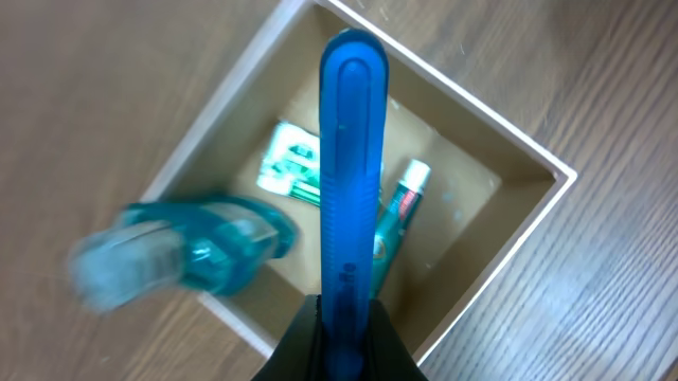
The distance between the lens and pixel <414, 183> is 0.27 m.
Of pixel <19, 62> and pixel <653, 217>, the one sitting further away is pixel <19, 62>.
Measured point to point, pixel <99, 169> and pixel <414, 183> are 0.29 m apart.
Weighing pixel <220, 262> against pixel <132, 100> for camera distance, the nearer is pixel <220, 262>.
